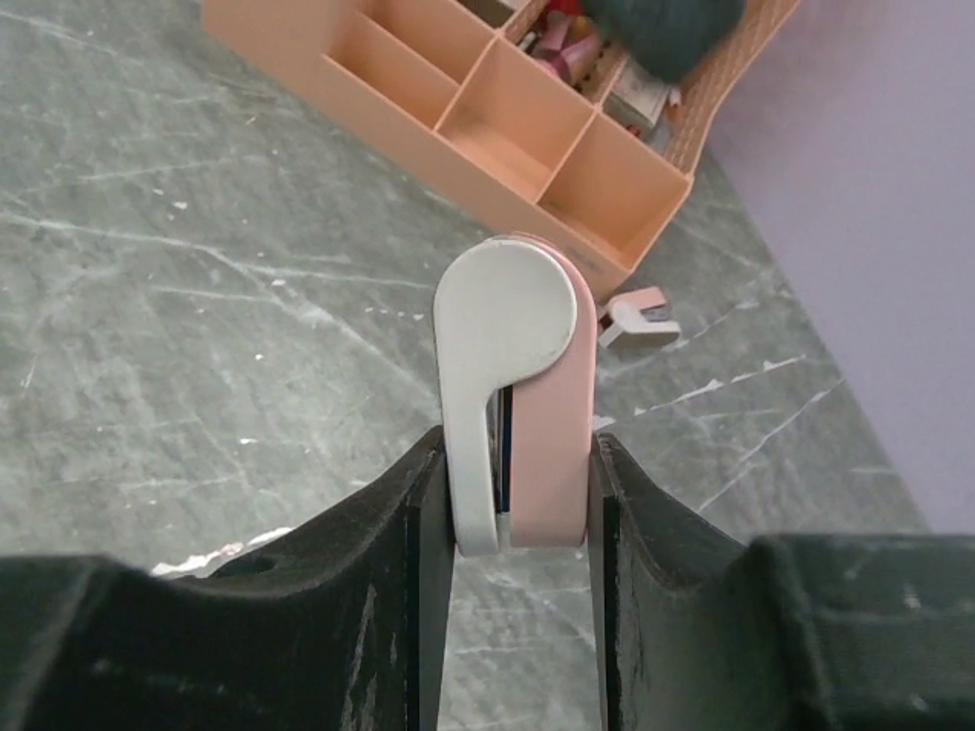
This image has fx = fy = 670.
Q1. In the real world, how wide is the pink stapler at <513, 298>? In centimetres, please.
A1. 2.9 cm

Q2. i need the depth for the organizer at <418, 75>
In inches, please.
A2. 17.0 in

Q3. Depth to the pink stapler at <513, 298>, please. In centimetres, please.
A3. 12.2 cm

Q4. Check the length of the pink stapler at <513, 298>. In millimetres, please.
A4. 61 mm

